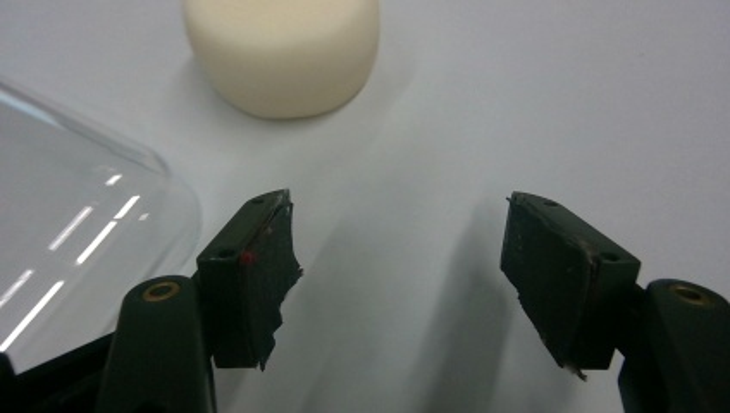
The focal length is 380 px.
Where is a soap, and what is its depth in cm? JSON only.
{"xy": [284, 52], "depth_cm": 10.8}
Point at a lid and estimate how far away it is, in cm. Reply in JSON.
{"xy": [76, 233], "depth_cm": 12.3}
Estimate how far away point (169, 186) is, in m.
0.13
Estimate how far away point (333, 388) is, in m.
0.10
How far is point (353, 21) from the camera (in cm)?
11.5
